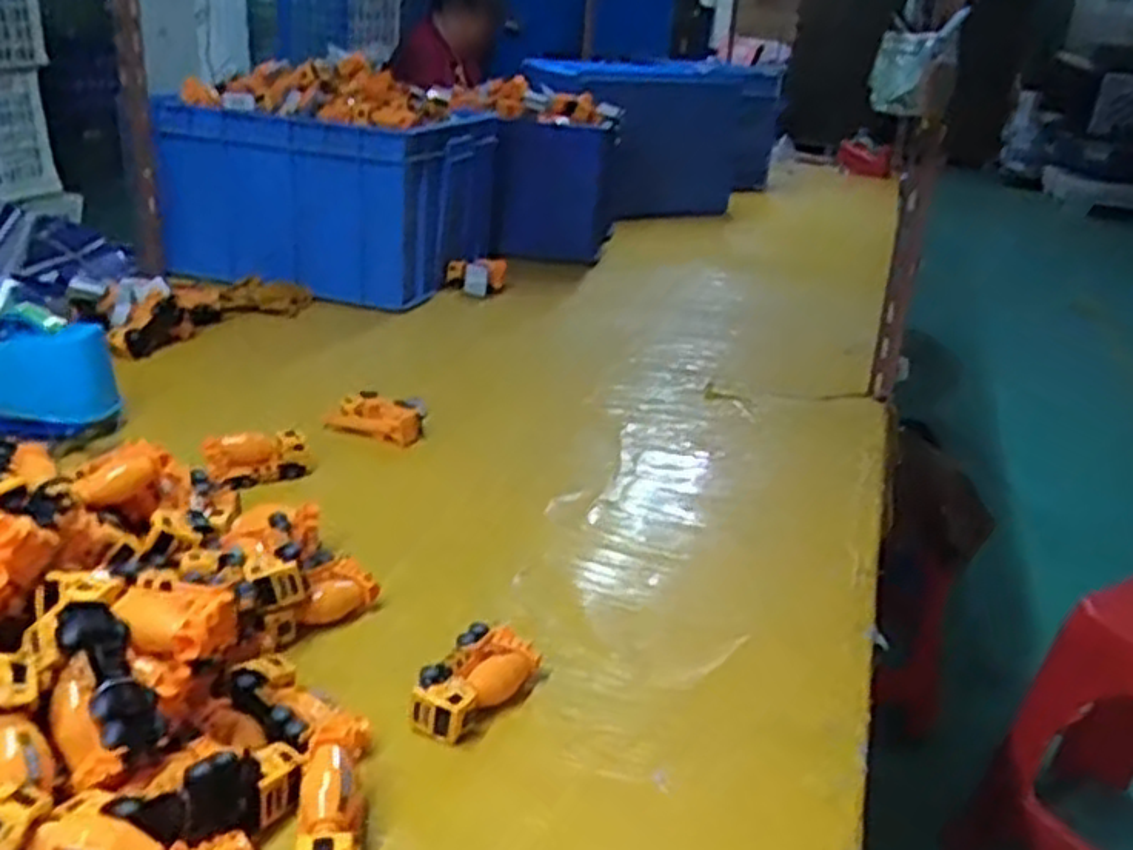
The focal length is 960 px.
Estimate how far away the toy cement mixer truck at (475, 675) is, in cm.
70.3
